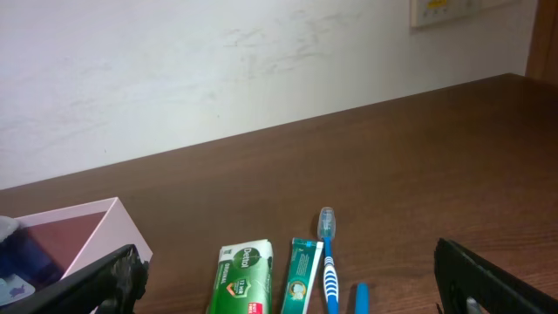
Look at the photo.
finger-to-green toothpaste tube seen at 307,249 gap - 0.217 m
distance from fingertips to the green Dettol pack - 0.181 m
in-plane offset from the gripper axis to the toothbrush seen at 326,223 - 0.054 m right and 0.126 m down
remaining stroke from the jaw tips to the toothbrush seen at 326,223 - 0.181 m
